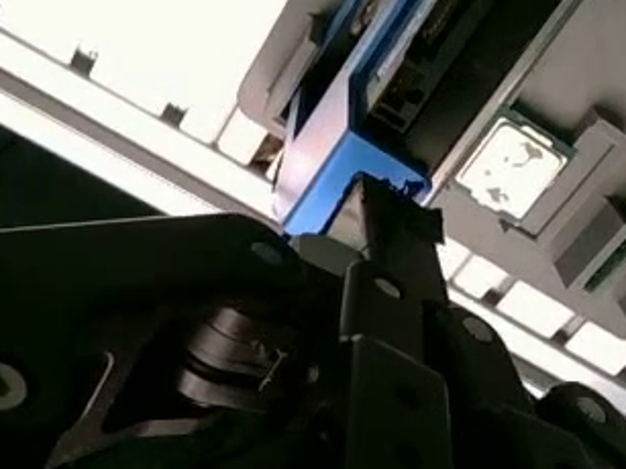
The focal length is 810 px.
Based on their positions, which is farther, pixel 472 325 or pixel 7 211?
pixel 7 211

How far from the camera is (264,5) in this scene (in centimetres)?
30.6

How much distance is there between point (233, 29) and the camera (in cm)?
31.0

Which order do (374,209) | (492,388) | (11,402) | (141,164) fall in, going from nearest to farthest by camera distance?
(11,402)
(492,388)
(374,209)
(141,164)

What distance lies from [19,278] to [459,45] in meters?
0.10

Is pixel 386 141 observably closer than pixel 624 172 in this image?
Yes

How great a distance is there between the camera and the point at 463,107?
0.16m

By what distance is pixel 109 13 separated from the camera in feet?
1.01

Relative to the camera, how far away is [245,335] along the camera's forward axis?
0.11 metres

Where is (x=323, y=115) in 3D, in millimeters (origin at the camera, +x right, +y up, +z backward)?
(2, 27, -190)

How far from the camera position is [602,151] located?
310 mm

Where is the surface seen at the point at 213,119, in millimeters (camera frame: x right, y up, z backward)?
(-40, 45, -326)

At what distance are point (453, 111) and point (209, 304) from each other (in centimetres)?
7.7

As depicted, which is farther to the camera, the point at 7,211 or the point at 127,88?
the point at 7,211

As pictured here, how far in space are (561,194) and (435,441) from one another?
0.814 feet

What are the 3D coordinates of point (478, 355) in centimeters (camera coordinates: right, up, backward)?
(2.5, -1.8, -11.9)

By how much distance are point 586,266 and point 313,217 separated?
0.18 m

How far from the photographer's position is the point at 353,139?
6.34 inches

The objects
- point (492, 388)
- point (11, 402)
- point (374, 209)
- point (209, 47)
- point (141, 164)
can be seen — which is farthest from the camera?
point (141, 164)

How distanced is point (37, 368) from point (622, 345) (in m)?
0.34

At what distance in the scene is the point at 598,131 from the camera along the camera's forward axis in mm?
305

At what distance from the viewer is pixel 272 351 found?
11.5 cm

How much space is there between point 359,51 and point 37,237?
0.11 meters
